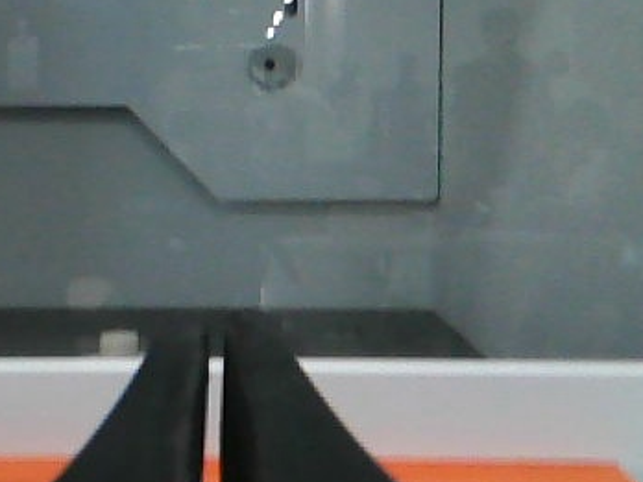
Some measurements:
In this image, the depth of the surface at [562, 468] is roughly 38.6 centimeters.
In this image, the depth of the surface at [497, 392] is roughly 38.9 centimeters.
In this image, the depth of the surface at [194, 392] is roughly 9.6 centimeters.
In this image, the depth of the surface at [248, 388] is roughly 9.7 centimeters.
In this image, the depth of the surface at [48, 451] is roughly 37.3 centimeters.
